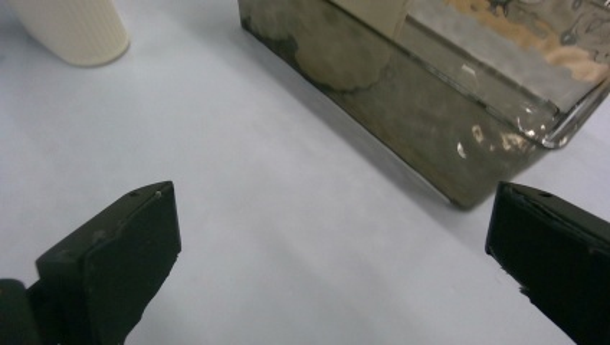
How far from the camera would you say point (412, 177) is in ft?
0.72

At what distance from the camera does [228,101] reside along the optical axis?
0.25m

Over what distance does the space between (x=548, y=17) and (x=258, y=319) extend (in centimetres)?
29.5

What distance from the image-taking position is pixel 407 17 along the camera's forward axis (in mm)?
317

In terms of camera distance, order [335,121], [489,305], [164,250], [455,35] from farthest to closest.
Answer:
[455,35], [335,121], [489,305], [164,250]

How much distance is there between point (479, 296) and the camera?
7.11 inches

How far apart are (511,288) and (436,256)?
1.80 inches

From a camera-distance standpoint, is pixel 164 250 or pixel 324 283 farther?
pixel 324 283

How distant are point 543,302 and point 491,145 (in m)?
0.11

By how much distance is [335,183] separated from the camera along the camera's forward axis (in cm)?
21.3

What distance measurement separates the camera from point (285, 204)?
0.667ft

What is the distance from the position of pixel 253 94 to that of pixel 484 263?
20.2 centimetres

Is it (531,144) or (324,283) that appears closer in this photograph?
(531,144)

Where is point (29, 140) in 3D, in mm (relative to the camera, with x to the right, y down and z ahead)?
(-192, -22, 217)

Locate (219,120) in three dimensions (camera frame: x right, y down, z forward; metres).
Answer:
(-0.064, -0.039, 0.236)

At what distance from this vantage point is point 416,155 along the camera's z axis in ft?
0.69

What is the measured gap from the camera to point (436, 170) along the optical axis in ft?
0.67
